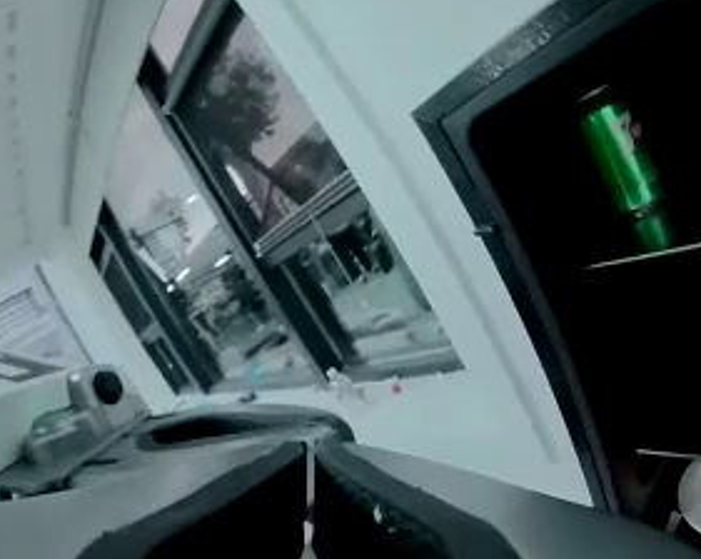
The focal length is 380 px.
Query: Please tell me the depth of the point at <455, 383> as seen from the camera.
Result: The point at <455, 383> sits about 1.132 m away.
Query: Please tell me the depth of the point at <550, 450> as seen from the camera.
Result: The point at <550, 450> sits about 0.790 m away.
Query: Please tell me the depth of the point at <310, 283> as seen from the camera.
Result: The point at <310, 283> sits about 1.543 m away.
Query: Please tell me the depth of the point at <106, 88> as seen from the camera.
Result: The point at <106, 88> sits about 1.566 m away.
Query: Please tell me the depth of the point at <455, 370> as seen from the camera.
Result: The point at <455, 370> sits about 1.203 m away.
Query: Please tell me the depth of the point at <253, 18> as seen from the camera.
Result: The point at <253, 18> sits about 0.695 m away.
